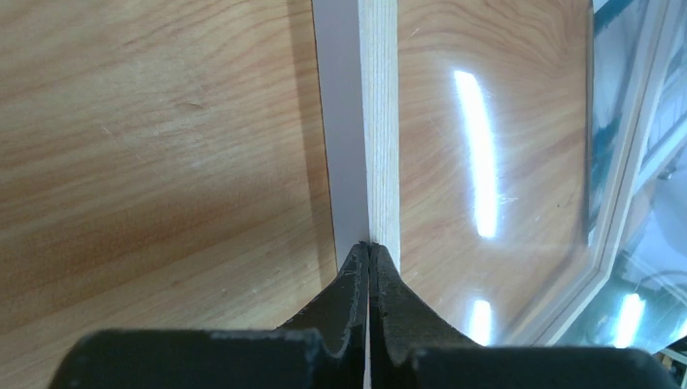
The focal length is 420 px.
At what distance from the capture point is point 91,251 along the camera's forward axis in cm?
10.3

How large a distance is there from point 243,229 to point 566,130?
27.5 centimetres

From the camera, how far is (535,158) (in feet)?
0.928

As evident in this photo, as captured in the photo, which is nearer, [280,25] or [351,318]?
[351,318]

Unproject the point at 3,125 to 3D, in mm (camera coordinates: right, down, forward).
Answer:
(-66, -13, 86)

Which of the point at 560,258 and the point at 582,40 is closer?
the point at 582,40

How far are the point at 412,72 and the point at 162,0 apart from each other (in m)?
0.096

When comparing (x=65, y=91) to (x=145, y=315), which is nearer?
(x=65, y=91)

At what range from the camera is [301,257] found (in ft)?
0.499

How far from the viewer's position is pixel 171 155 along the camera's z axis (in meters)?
0.110

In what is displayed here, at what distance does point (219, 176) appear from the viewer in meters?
0.121

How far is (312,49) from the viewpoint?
130mm

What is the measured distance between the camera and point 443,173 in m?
0.204

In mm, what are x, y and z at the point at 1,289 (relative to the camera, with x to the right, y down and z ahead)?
(-72, 20, 93)

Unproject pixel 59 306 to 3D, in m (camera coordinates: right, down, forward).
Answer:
(-0.066, 0.026, 0.102)

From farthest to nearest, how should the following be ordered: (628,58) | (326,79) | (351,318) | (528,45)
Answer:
(628,58)
(528,45)
(326,79)
(351,318)

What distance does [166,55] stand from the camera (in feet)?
0.337

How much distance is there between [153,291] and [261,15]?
80 mm

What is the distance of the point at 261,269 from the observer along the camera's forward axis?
141 millimetres

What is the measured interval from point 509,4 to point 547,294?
0.296 metres

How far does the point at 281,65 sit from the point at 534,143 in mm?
209

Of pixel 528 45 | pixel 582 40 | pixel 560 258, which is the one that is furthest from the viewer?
pixel 560 258

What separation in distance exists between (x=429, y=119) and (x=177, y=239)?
11.5 cm
